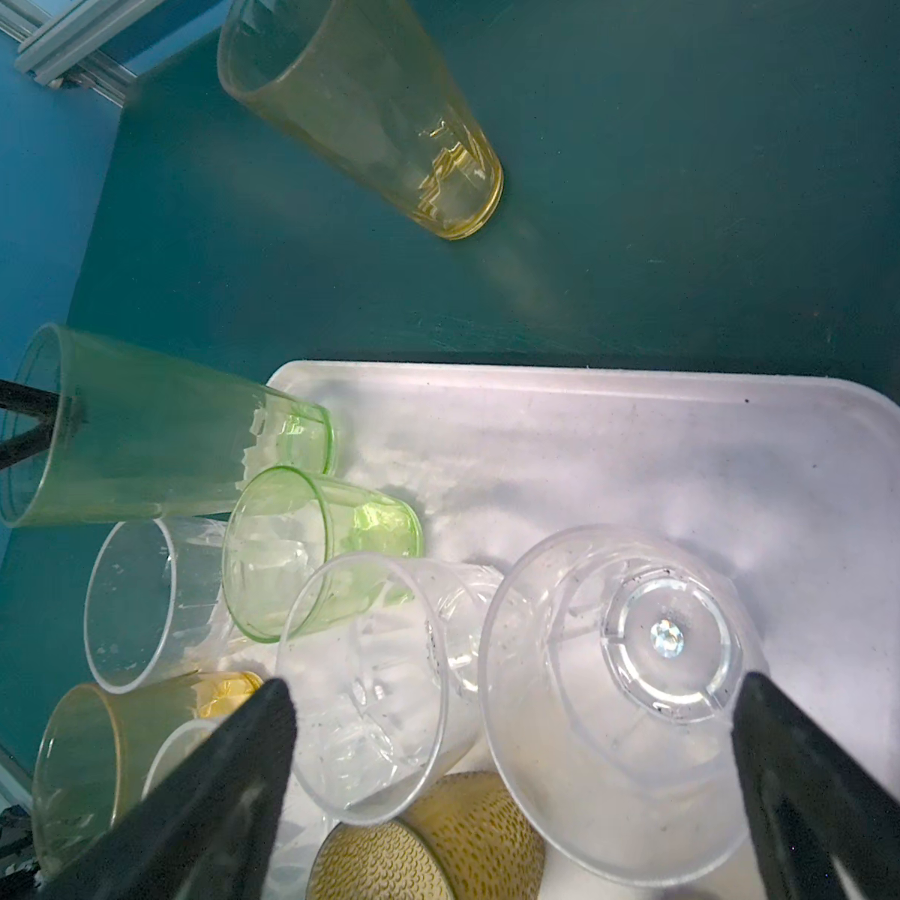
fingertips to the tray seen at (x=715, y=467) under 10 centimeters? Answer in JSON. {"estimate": false}
